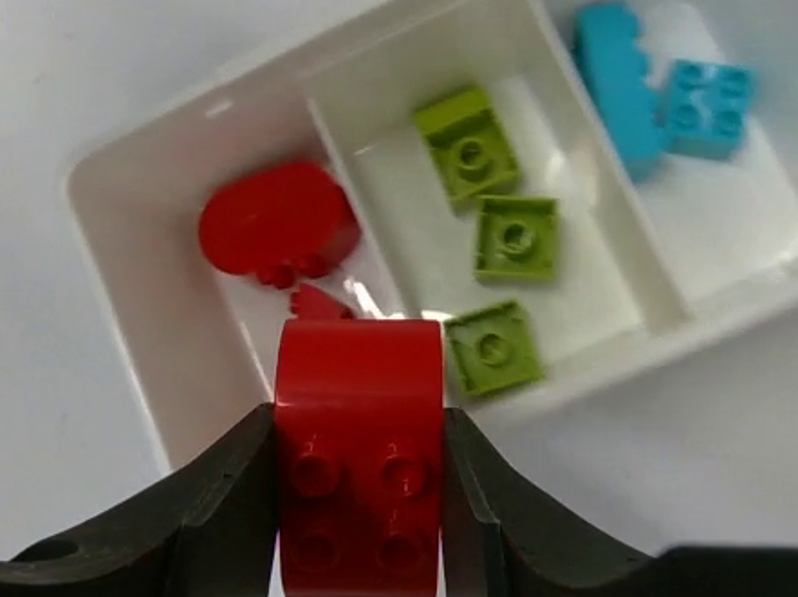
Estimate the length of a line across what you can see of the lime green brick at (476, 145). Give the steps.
Physical size ≈ 2.9 cm
Edge pixels: (436, 163), (502, 134)
Size in the image = √((502 - 436)² + (163 - 134)²) = 72 px
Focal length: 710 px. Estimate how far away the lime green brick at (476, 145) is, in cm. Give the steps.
Distance = focal length · physical size / size in the image = 710 · 2.9 / 72 = 28.6 cm
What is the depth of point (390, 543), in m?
0.134
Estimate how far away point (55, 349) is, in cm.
33.5
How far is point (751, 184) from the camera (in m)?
0.290
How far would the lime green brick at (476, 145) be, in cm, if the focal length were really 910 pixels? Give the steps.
Distance = focal length · physical size / size in the image = 910 · 2.9 / 72 = 36.7 cm
